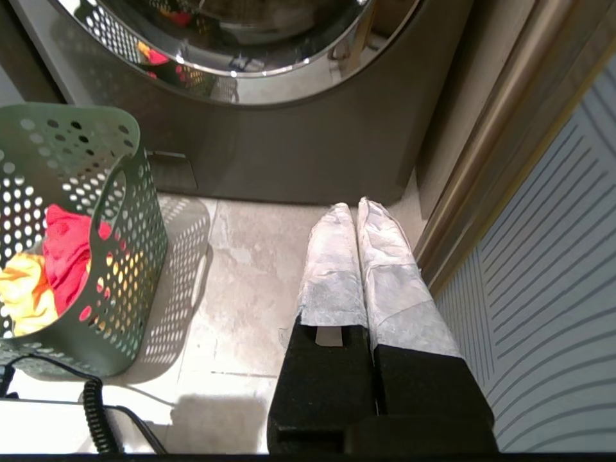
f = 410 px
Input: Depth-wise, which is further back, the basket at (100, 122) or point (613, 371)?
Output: the basket at (100, 122)
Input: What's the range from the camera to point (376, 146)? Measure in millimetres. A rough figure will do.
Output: about 763 mm
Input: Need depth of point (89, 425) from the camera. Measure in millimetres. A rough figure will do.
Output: about 454 mm
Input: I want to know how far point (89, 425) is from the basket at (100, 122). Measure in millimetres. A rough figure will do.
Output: about 462 mm
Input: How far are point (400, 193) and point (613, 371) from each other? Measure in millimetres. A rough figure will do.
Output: about 684 mm
